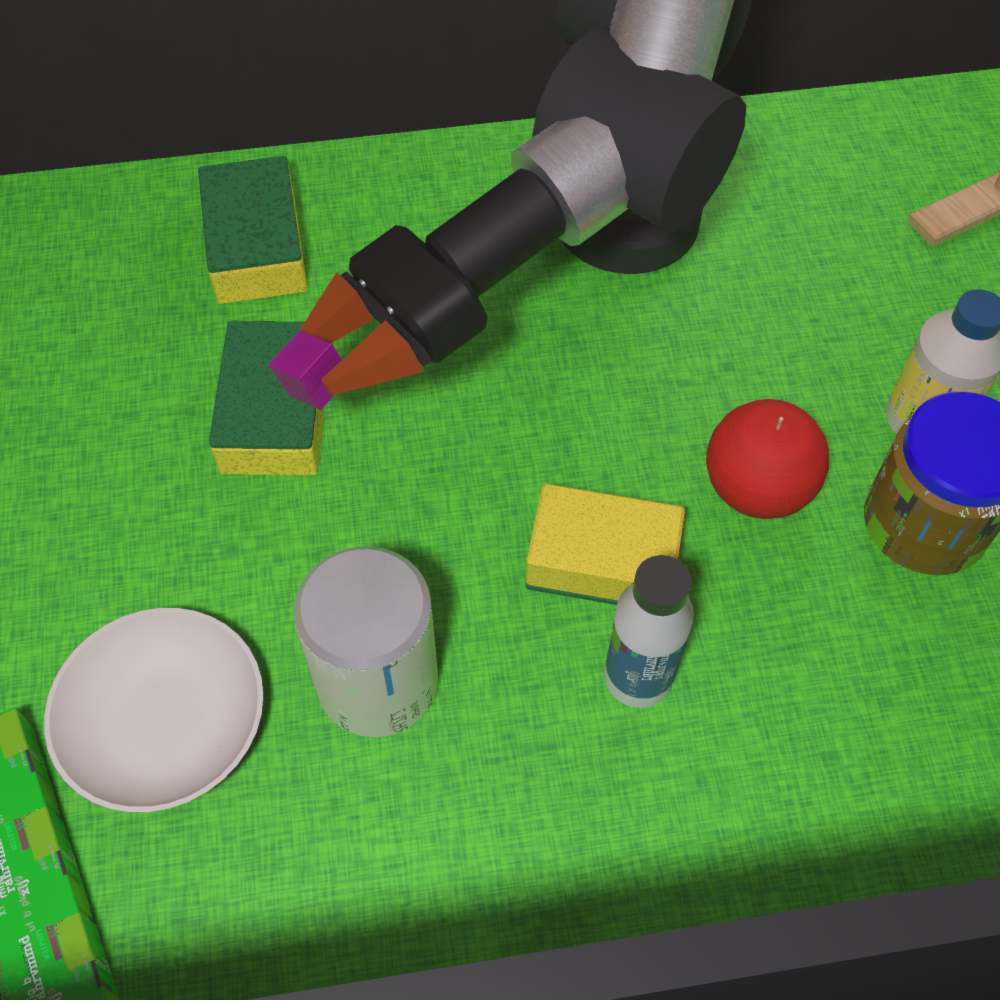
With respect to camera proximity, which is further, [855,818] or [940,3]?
[940,3]

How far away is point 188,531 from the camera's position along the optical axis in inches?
32.48

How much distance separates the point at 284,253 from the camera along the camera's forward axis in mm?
895

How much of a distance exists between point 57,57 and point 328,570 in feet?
2.859

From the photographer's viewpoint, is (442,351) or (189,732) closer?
(442,351)

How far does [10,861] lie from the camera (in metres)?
0.680

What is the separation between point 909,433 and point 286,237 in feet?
1.480

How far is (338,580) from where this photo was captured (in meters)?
0.684

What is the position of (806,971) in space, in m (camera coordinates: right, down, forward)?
(0.114, 0.175, 0.466)

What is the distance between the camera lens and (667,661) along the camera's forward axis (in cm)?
70.8

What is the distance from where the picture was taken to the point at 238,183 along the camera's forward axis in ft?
3.050

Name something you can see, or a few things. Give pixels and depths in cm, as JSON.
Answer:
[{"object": "sponge", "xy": [596, 541], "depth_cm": 78.0}]

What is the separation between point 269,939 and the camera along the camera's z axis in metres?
0.693

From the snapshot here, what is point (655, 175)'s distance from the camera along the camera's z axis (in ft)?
2.278

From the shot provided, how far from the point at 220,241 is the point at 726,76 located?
31.25 inches

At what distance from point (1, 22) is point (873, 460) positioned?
3.166ft

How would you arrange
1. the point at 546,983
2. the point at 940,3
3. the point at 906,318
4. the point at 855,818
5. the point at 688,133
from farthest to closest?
the point at 940,3 > the point at 906,318 > the point at 855,818 > the point at 688,133 > the point at 546,983

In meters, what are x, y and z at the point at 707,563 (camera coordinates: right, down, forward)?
(0.134, 0.041, 0.815)
